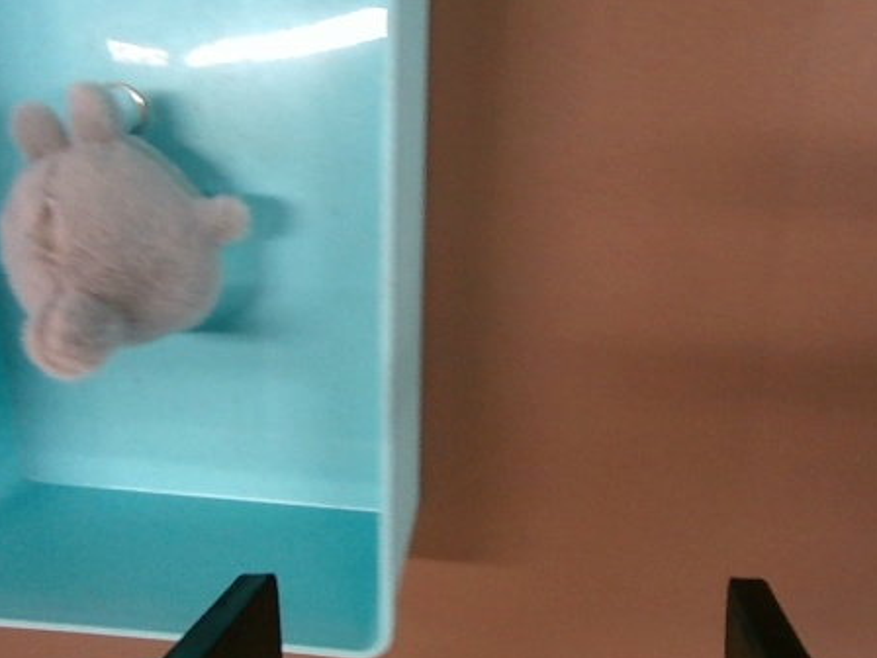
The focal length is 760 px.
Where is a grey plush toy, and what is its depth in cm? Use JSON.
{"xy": [104, 257], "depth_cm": 31.8}
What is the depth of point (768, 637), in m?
0.12
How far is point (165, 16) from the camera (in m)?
0.34
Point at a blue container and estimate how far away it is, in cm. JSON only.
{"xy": [392, 208], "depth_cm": 26.5}
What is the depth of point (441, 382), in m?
0.39
